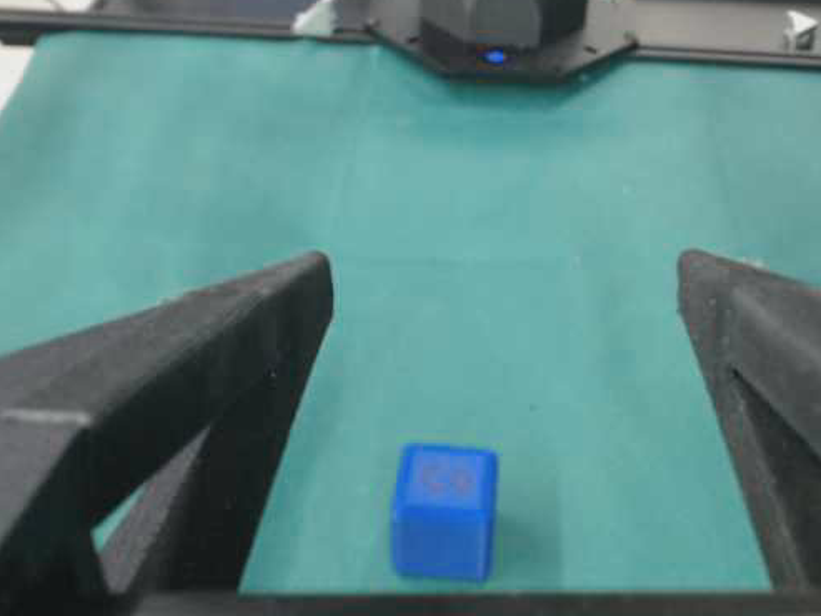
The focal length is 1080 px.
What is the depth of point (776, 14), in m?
0.834
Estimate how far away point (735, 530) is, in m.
0.467
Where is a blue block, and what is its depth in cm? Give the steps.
Position in the image: (447, 483)
Edge pixels: (438, 577), (448, 447)
Span in pixels = √((448 - 438)² + (577 - 447)²) = 130 px
Actual span ≈ 5.3 cm
Distance = focal length × actual span / span in pixels = 1080 × 5.3 / 130 = 44.0 cm
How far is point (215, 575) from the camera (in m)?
0.116
